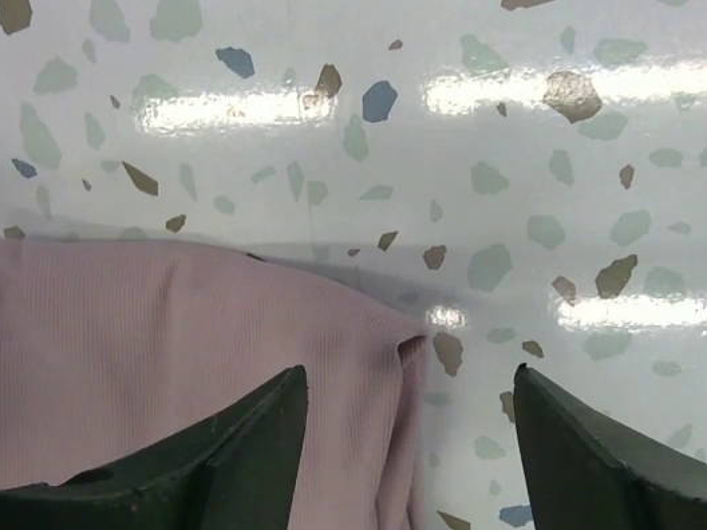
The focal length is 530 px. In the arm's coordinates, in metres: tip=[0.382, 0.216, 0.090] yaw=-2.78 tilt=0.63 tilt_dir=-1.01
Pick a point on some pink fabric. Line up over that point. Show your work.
Pink fabric: at (118, 343)
Spot straight below the gripper: (428, 332)
Offset right in the image: about -0.134 m
Offset up in the image: about -0.013 m
Image right, in the arm's axes = (cos(yaw), sin(yaw)) = (cos(-2.78), sin(-2.78)) = (-0.935, -0.354)
Image up, in the arm's axes = (-sin(yaw), cos(yaw)) = (0.354, -0.935)
Move = offset right * image right + offset up * image up = -0.134 * (-0.935, -0.354) + (-0.013) * (0.354, -0.935) = (0.121, 0.060) m
Goal = tip + move = (0.382, 0.216) + (0.121, 0.060) = (0.503, 0.276) m
Distance to move = sqrt(0.121^2 + 0.060^2) = 0.135 m
Lined up before the move (within 0.02 m)? 0.135 >= 0.02, so no
